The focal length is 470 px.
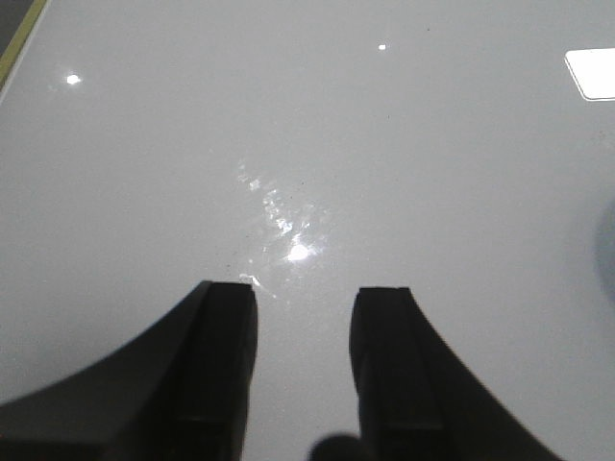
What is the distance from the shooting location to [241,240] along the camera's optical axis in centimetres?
38.8

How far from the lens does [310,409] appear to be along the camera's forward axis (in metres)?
0.309

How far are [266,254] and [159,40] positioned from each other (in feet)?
1.085

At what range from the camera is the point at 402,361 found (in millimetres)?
88

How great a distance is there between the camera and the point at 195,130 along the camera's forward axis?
469 mm

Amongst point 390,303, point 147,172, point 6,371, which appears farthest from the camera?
point 147,172

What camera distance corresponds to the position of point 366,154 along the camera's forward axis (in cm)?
43.5

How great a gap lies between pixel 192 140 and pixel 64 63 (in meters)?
0.214

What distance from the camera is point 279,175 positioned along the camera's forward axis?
427 mm

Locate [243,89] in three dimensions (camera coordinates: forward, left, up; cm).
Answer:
(50.0, 6.9, 12.7)

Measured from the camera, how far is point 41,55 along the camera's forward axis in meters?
0.561

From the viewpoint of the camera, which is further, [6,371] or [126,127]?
[126,127]

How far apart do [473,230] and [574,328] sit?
0.320ft

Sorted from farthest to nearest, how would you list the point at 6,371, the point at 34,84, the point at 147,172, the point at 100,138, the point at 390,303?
the point at 34,84, the point at 100,138, the point at 147,172, the point at 6,371, the point at 390,303

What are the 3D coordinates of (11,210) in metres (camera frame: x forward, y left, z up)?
(0.424, 0.265, -0.001)

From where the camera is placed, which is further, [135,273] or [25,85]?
[25,85]

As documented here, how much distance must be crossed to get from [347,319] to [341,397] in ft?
0.176

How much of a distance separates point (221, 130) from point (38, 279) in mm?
206

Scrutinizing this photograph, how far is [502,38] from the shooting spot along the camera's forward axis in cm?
52.3

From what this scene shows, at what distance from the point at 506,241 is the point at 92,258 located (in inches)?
13.11

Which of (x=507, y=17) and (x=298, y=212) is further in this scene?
(x=507, y=17)

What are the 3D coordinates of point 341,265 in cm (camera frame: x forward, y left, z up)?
(36.8, -2.6, -4.4)

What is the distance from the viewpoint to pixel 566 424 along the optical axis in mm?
294
